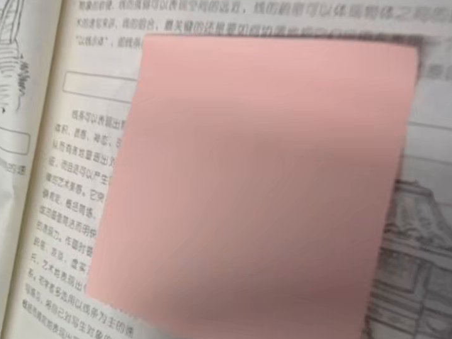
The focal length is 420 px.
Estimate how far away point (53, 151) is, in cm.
15.3
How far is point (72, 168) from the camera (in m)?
0.147
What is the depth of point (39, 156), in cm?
15.7
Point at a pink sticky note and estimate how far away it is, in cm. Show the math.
Position in the image: (256, 208)
Edges: (114, 164), (384, 225)
Apparent size = sqrt((384 - 114)^2 + (225 - 164)^2) = 277 px
Real size ≈ 8.0 cm
Distance from the camera = focal length * real size / apparent size = 420 * 8.0 / 277 = 12.1 cm
